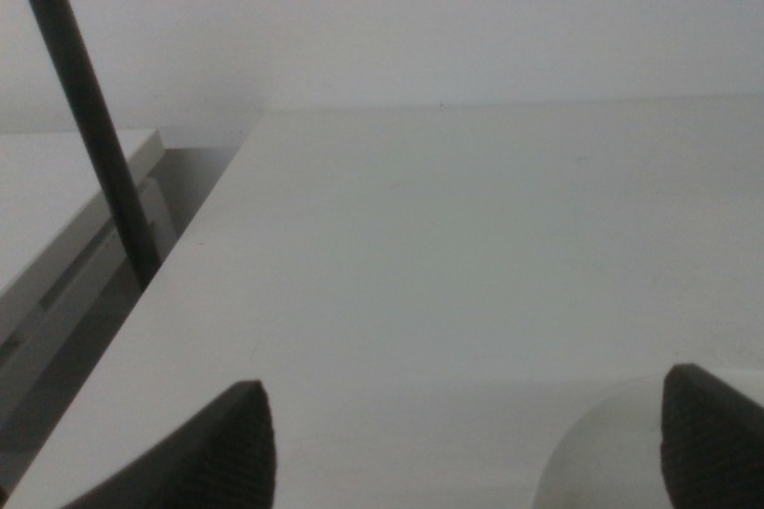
To aim the arm at the white bowl at pixel (x=621, y=453), jog it 7cm to the right and 10cm down.
Seen from the wrist camera, the dark upright pole at pixel (x=98, y=142) is offset from the fingertips by 22cm to the left.
From the lens, the white bowl at pixel (x=621, y=453) is about 27cm away.
